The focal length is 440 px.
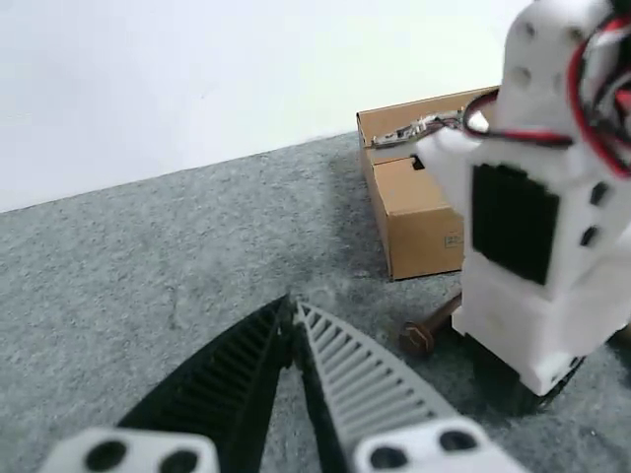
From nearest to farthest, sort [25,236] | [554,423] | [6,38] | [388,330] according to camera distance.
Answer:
[554,423] → [388,330] → [6,38] → [25,236]

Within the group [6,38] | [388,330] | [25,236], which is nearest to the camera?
[388,330]

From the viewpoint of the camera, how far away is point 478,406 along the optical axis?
20.9 cm

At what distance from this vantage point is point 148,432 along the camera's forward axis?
0.257 ft

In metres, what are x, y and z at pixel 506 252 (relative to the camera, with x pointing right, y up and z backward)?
(0.057, -0.005, -0.133)

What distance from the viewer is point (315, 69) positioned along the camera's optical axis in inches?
16.63

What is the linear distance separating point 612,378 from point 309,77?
0.342 m

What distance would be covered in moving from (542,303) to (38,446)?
10.11 inches

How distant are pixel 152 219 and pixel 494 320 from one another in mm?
324

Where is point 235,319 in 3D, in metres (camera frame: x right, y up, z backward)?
(-0.052, -0.053, -0.282)

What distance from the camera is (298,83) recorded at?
0.428 metres

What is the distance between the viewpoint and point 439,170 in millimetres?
175

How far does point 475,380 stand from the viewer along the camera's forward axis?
0.219m

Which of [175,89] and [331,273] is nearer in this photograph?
[331,273]

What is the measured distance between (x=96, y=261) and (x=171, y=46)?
199mm

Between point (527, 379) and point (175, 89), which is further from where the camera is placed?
point (175, 89)

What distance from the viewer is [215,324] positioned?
282 mm

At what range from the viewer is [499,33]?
0.422 meters

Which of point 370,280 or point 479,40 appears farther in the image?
point 479,40

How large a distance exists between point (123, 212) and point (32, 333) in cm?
14.1

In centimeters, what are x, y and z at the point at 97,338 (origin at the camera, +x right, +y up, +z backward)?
(-14.4, -6.7, -29.3)

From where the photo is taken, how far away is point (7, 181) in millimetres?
449

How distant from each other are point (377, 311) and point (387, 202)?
0.109 metres
